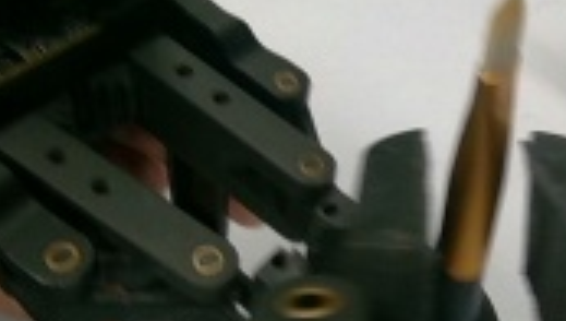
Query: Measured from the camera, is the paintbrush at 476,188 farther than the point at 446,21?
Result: No.
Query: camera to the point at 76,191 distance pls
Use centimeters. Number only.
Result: 12.9
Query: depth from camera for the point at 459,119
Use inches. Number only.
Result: 12.0
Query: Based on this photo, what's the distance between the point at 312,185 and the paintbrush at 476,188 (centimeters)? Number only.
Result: 5.0
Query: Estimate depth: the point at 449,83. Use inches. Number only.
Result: 12.8
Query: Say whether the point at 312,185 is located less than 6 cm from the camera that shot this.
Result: No.
